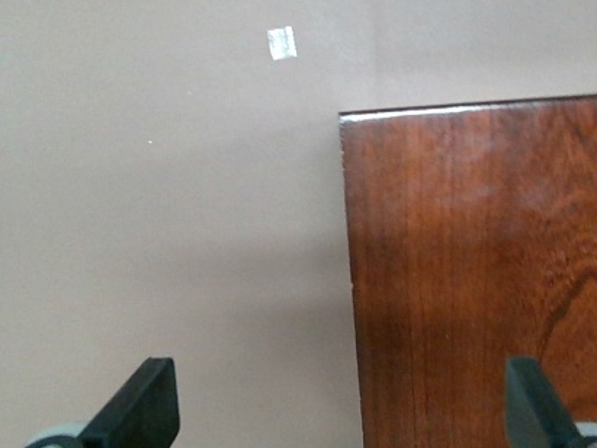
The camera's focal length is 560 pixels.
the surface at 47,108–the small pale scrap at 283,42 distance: 0.25 m
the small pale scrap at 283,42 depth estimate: 0.55 m
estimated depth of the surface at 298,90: 0.55 m
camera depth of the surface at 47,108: 0.58 m
